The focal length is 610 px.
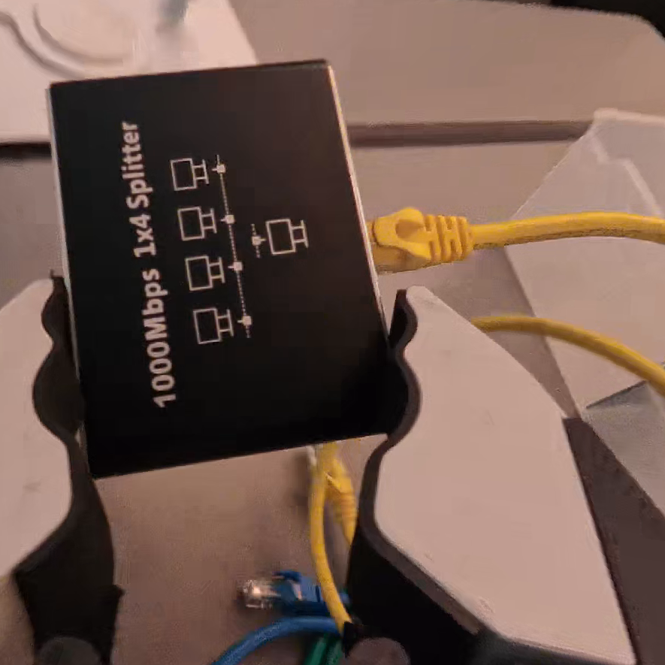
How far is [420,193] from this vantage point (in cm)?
43.2

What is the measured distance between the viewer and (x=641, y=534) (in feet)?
0.260

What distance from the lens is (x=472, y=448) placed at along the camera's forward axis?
3.47 inches

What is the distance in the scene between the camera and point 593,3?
0.882 metres

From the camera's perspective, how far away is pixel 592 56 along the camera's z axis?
2.144 ft

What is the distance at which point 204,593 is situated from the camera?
24.5cm

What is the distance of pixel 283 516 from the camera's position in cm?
27.7

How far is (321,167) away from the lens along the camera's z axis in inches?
5.03

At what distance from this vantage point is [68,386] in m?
0.099
